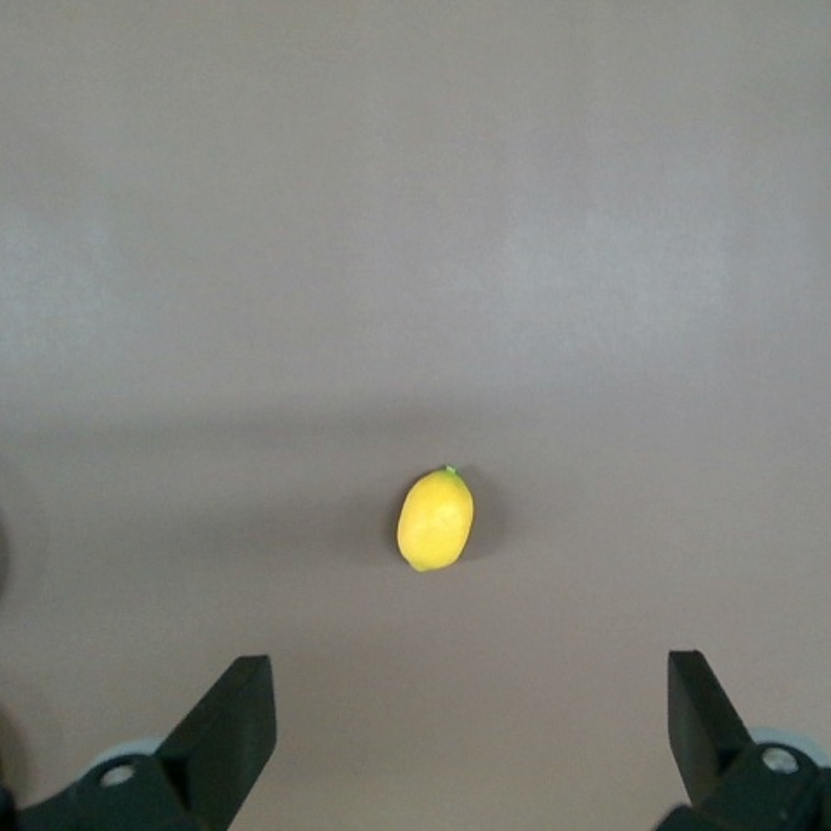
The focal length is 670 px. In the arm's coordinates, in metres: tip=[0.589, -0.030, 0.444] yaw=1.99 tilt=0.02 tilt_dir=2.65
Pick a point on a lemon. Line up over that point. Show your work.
Lemon: at (435, 520)
Going straight down, the gripper lands at: (492, 433)
Error right in the image ≈ -0.047 m
Error up in the image ≈ -0.063 m
Image right, in the arm's axes = (cos(yaw), sin(yaw)) = (cos(1.99), sin(1.99)) = (-0.407, 0.913)
Image up, in the arm's axes = (-sin(yaw), cos(yaw)) = (-0.913, -0.407)
Move = error right × image right + error up × image up = -0.047 × (-0.407, 0.913) + (-0.063) × (-0.913, -0.407) = (0.077, -0.017) m
Goal = tip + move = (0.589, -0.030) + (0.077, -0.017) = (0.666, -0.047) m
Length of the move = √(0.077² + (-0.017)²) = 0.079 m
Lined up before the move (within 0.02 m)? 0.079 ≥ 0.02, so no
